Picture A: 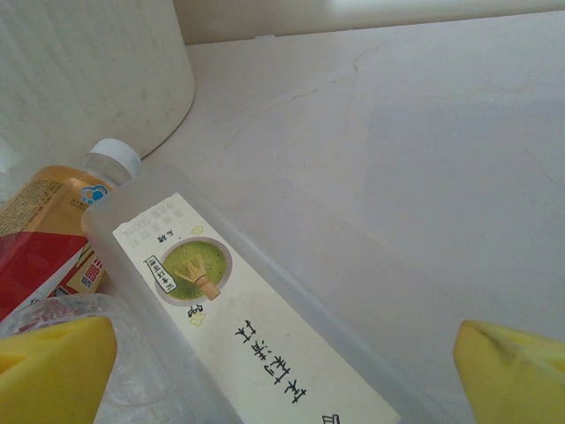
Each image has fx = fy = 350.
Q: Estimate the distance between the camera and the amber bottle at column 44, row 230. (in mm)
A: Roughly 162 millimeters.
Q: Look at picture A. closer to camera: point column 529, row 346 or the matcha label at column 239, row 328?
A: Point column 529, row 346.
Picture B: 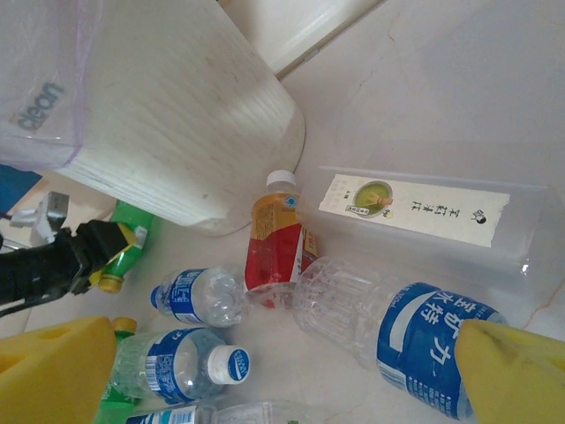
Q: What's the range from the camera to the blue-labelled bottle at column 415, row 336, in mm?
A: Roughly 180 millimeters.
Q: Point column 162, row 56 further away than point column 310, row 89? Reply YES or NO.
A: NO.
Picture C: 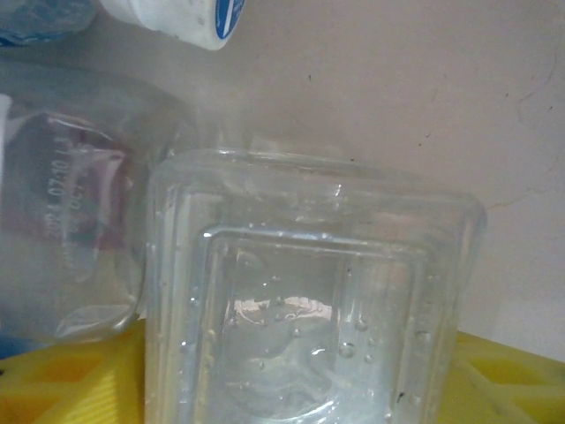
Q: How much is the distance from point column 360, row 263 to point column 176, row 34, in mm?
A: Roughly 54 millimeters.
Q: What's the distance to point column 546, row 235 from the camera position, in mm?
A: Roughly 109 millimeters.
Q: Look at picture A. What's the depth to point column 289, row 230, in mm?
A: Roughly 206 millimeters.
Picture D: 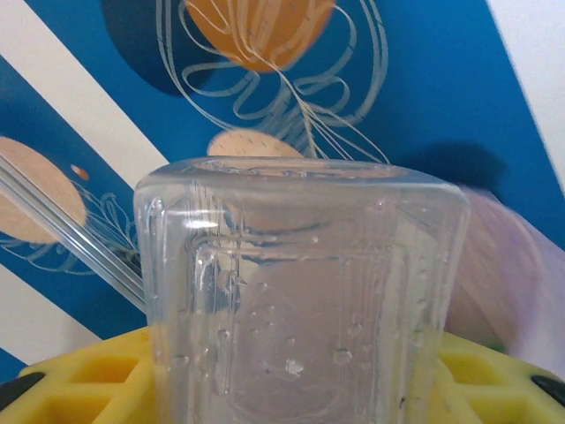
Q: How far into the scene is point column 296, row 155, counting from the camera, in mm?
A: Roughly 418 millimeters.
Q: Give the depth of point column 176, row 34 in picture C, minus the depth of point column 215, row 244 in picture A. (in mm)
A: -74 millimeters.
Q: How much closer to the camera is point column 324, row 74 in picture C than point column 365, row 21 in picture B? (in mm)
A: 353 millimeters.
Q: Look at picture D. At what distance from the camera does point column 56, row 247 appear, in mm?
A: Roughly 727 millimeters.
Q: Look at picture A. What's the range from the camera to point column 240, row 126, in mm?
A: Roughly 280 millimeters.
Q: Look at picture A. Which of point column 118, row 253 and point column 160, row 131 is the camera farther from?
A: Point column 160, row 131.
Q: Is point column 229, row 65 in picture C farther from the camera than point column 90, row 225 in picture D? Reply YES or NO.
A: NO.
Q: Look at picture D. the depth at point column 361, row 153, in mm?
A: Roughly 381 millimeters.
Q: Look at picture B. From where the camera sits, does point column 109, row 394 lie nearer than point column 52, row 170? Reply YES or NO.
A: NO.
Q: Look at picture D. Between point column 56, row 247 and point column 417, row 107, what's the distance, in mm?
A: Roughly 746 millimeters.
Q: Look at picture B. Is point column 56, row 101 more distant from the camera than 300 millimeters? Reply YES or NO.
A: NO.
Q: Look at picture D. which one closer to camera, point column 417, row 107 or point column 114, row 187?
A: Point column 417, row 107.
